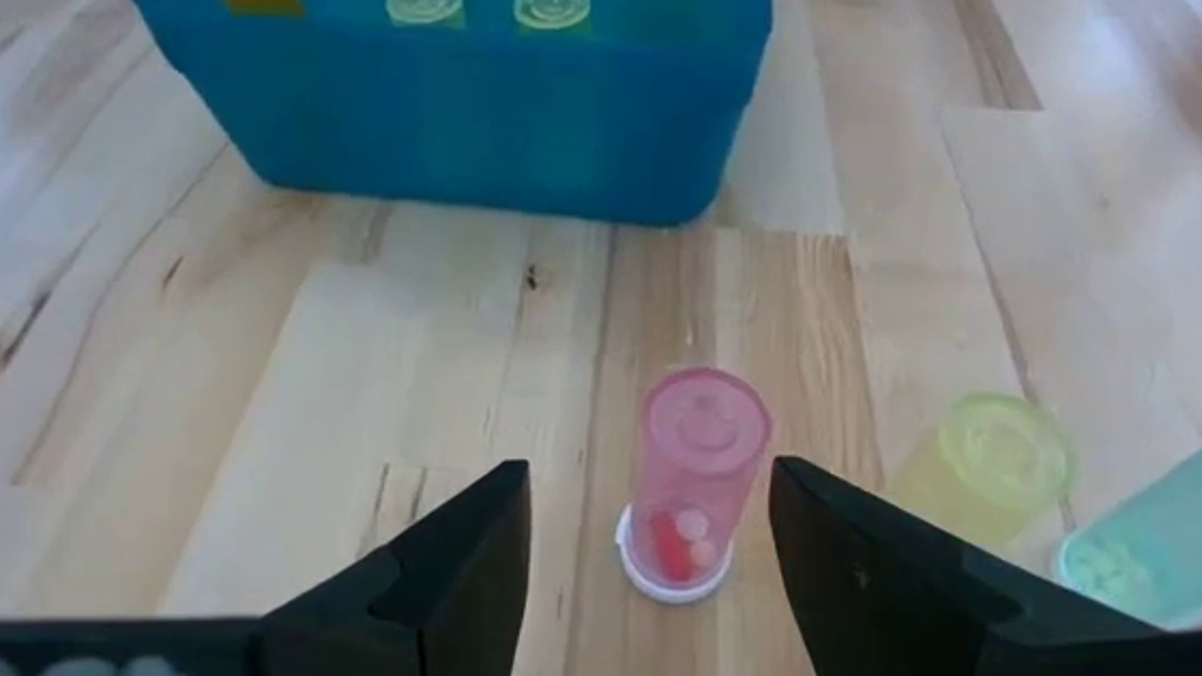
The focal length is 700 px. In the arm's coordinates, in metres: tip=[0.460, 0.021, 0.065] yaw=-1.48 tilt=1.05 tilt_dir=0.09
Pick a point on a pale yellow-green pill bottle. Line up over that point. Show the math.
Pale yellow-green pill bottle: at (988, 471)
Where the gripper would land: (640, 636)
Gap right in the picture ≈ 0.059 m
Gap up in the picture ≈ 0.010 m
Picture right, in the arm's axes = (cos(yaw), sin(yaw)) = (cos(-1.48), sin(-1.48)) = (0.091, -0.996)
Picture up, in the arm's axes = (-sin(yaw), cos(yaw)) = (0.996, 0.091)
Move = gap right * picture right + gap up * picture up = 0.059 * (0.091, -0.996) + 0.010 * (0.996, 0.091) = (0.015, -0.058) m
Target = tip + move = (0.460, 0.021) + (0.015, -0.058) = (0.475, -0.037) m
Distance to move = sqrt(0.015^2 + (-0.058)^2) = 0.060 m
Lined up already (within 0.02 m)? 0.060 >= 0.02, so no
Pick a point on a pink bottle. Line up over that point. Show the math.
Pink bottle: at (707, 419)
Where the gripper would land: (640, 636)
Gap right in the picture ≈ 0.010 m
Gap up in the picture ≈ 0.017 m
Picture right, in the arm's axes = (cos(yaw), sin(yaw)) = (cos(-1.48), sin(-1.48)) = (0.091, -0.996)
Picture up, in the arm's axes = (-sin(yaw), cos(yaw)) = (0.996, 0.091)
Move = gap right * picture right + gap up * picture up = 0.010 * (0.091, -0.996) + 0.017 * (0.996, 0.091) = (0.018, -0.008) m
Target = tip + move = (0.460, 0.021) + (0.018, -0.008) = (0.478, 0.013) m
Distance to move = sqrt(0.018^2 + (-0.008)^2) = 0.01970 m
Lined up already (within 0.02 m)? 0.01970 < 0.02, so yes
